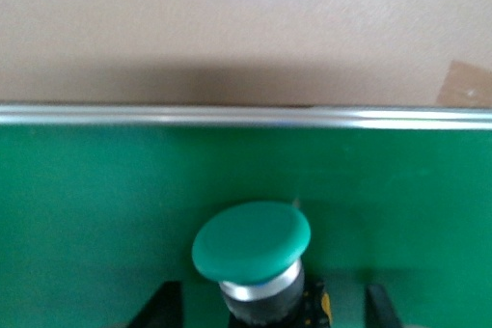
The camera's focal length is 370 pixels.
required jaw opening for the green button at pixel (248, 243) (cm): 4
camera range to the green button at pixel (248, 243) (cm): 13
